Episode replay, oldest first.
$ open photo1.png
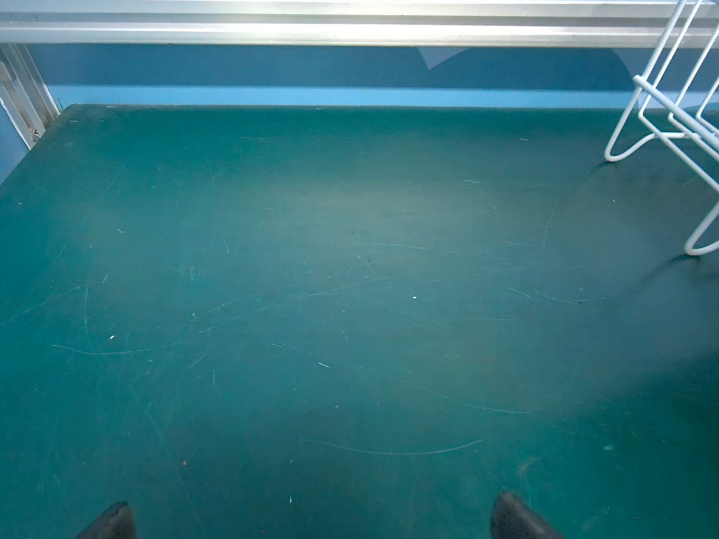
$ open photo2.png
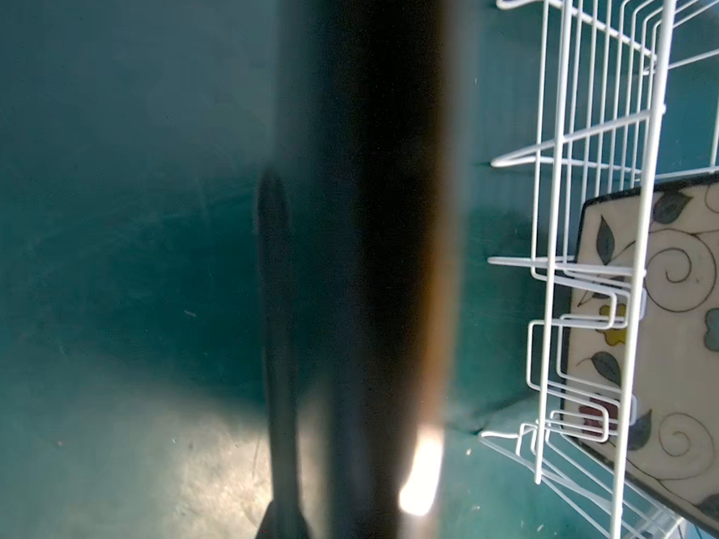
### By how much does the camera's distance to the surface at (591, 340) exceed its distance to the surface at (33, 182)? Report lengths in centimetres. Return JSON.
{"result_cm": 21.1}

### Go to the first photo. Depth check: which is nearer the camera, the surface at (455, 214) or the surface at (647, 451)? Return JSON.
{"result": "surface at (647, 451)"}

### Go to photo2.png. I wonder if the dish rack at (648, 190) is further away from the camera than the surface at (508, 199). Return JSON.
{"result": false}

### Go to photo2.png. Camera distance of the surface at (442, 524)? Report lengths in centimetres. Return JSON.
{"result_cm": 31.9}

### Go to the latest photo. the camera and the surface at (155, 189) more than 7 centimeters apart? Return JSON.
{"result": true}

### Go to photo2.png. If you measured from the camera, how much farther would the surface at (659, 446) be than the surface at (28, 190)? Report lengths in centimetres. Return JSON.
{"result_cm": 15.9}

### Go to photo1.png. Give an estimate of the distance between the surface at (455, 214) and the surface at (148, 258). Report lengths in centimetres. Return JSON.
{"result_cm": 21.7}

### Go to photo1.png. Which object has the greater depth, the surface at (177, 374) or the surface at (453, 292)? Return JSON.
{"result": "surface at (453, 292)"}

